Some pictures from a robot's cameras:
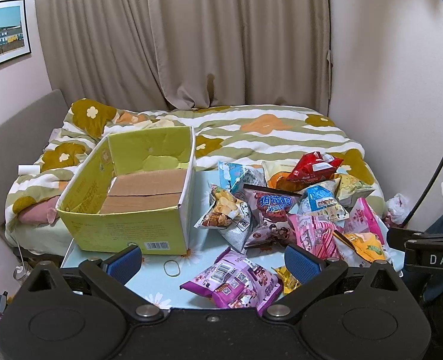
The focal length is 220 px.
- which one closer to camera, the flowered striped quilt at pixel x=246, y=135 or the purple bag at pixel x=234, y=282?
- Going with the purple bag.
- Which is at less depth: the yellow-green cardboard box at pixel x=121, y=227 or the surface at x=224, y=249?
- The yellow-green cardboard box at pixel x=121, y=227 is nearer the lens.
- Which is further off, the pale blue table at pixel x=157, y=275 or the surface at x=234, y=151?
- The surface at x=234, y=151.
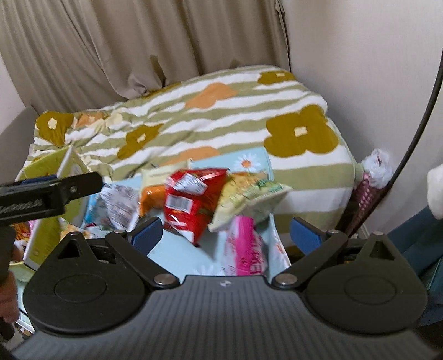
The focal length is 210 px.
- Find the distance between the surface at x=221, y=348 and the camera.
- The camera is 3.3 centimetres from the surface at x=221, y=348.
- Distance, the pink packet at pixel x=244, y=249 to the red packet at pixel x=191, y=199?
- Somewhere around 10.6 centimetres.
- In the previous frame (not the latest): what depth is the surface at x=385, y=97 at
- That's 84.4 centimetres.
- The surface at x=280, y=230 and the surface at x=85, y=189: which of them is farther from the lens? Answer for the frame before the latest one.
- My answer is the surface at x=85, y=189.
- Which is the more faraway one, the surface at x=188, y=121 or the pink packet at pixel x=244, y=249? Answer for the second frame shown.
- The surface at x=188, y=121.
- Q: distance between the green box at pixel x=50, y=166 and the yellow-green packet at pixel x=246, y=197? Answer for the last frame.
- I get 51.5 centimetres.
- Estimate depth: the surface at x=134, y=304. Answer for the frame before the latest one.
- I'd estimate 5.9 centimetres.
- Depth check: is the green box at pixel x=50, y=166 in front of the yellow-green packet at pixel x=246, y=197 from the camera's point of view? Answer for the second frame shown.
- No
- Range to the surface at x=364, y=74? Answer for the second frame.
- About 58.9 centimetres.
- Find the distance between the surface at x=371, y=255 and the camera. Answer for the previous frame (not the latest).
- Maybe 26.5 centimetres.
